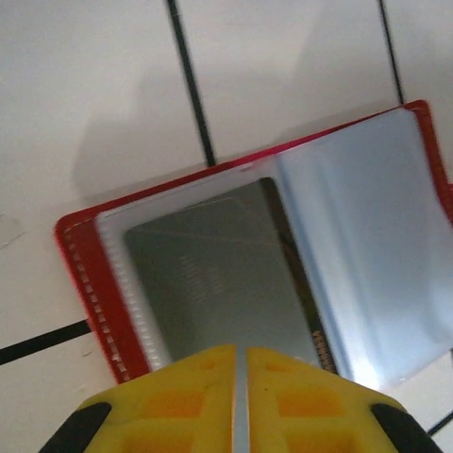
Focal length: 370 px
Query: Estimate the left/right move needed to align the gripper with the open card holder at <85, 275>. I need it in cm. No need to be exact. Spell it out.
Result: Four centimetres left
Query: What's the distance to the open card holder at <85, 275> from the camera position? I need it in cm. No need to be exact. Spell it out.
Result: Ten centimetres
